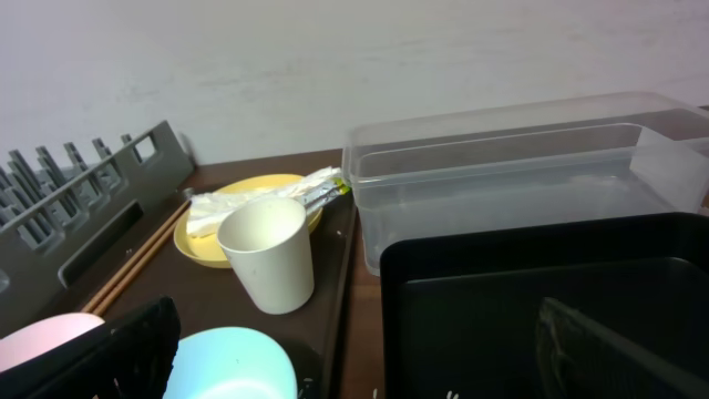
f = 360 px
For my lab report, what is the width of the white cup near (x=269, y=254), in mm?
64 mm.

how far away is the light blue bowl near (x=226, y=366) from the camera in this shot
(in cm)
25 cm.

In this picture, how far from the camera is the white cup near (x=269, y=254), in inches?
11 in.

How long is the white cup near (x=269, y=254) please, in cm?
10 cm.

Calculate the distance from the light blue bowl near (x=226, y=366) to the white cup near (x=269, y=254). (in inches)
3 in.

